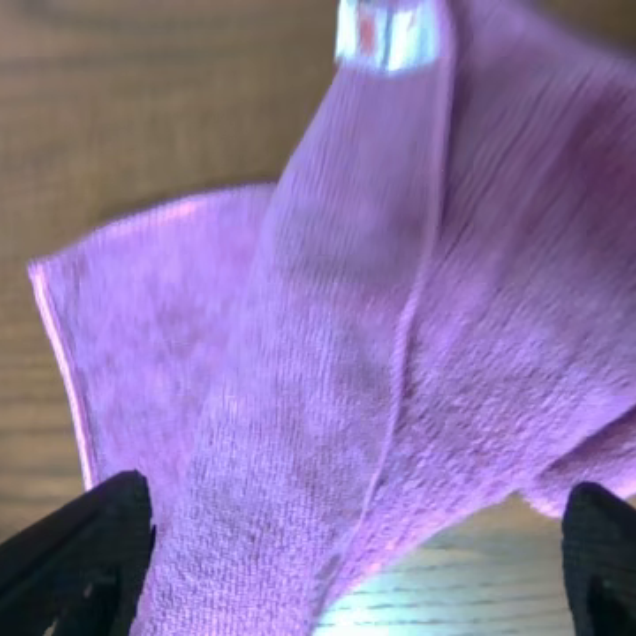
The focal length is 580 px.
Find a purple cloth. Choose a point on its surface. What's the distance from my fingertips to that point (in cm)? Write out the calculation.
Where the fingertips would meet: pixel (354, 525), depth ≈ 9.5 cm
Purple cloth: pixel (440, 327), depth ≈ 19.8 cm
Ahead = object depth − fingertip depth = 19.8 − 9.5 = 10.3 cm
Right of the fingertips ≈ 3.0 cm
Down from the fingertips ≈ -3.1 cm
Distance = √(ahead² + right² + down²) = √(10.3² + 3.0² + (-3.1)²) = 11.2 cm
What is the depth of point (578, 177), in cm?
19.6
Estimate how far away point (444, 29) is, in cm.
20.6
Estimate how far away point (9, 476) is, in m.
0.228
